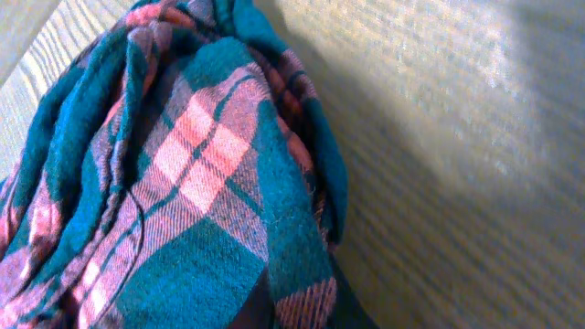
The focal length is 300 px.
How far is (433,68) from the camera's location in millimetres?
107

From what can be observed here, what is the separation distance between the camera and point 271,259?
79 mm

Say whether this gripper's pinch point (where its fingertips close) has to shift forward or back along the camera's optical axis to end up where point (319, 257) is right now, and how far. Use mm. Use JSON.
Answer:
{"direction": "back", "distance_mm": 19}

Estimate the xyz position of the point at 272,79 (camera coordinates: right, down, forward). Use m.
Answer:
(-0.009, -0.036, 0.124)

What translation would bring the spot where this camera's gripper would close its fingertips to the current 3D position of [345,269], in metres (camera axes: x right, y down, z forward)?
(0.019, 0.003, 0.011)

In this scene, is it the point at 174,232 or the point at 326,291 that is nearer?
the point at 326,291

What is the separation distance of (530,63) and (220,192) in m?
0.12

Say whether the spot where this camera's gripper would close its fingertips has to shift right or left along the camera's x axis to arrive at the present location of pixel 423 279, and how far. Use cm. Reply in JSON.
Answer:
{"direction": "right", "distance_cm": 4.3}

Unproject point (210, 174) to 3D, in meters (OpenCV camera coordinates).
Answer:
(-0.033, 0.003, 0.116)

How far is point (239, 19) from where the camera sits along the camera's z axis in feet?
0.46

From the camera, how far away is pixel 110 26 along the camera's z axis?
0.632ft

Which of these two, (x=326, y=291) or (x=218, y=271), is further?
(x=218, y=271)

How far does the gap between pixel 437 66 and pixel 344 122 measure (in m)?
0.04

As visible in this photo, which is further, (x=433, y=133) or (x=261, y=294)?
(x=433, y=133)

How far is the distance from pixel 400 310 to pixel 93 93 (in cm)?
15.2

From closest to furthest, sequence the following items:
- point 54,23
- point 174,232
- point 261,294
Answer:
point 261,294
point 174,232
point 54,23

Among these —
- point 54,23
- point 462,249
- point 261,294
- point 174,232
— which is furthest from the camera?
point 54,23

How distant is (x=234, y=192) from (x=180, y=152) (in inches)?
1.29

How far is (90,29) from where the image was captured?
0.660 feet

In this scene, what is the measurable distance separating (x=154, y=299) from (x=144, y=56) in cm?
10.1

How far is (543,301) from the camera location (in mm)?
83

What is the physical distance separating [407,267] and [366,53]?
8.2cm

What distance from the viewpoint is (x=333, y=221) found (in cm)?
10.4

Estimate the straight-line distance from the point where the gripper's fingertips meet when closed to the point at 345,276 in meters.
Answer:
0.02

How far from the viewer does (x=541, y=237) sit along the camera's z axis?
0.09 meters

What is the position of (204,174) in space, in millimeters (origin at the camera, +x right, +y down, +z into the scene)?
(-36, 3, 118)

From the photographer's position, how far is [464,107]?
3.95 inches
